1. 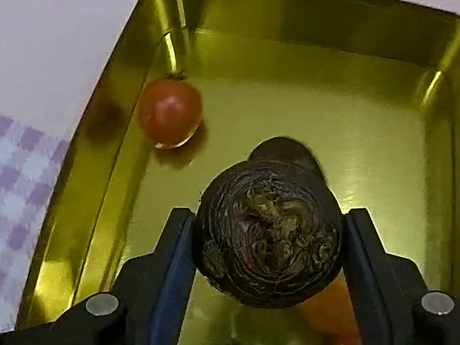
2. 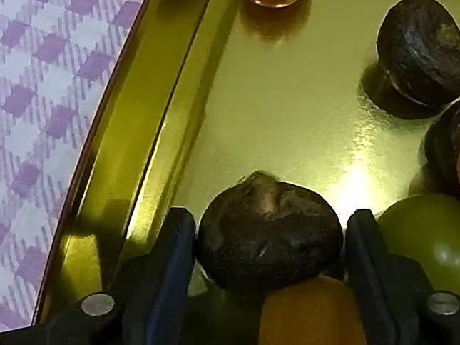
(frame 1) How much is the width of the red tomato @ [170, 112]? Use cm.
The red tomato @ [170, 112] measures 3.2 cm across.
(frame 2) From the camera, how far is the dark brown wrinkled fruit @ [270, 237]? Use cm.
Along the camera's viewing axis, the dark brown wrinkled fruit @ [270, 237] is 10.5 cm out.
